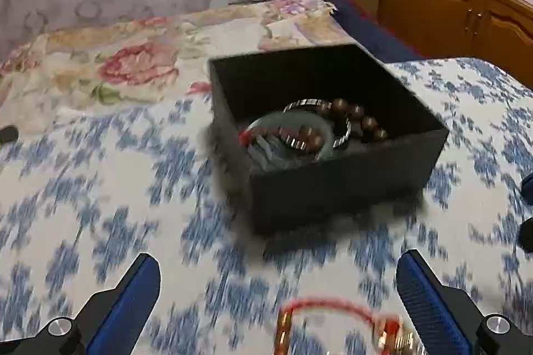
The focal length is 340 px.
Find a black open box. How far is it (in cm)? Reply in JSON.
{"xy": [335, 179], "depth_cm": 18.2}
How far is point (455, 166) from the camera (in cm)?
25.0
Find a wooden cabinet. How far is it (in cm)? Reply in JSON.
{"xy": [474, 10], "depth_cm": 120.1}
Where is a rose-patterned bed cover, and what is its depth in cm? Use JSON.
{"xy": [136, 60], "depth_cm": 94.7}
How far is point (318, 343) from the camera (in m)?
0.153
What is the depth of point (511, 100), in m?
0.337
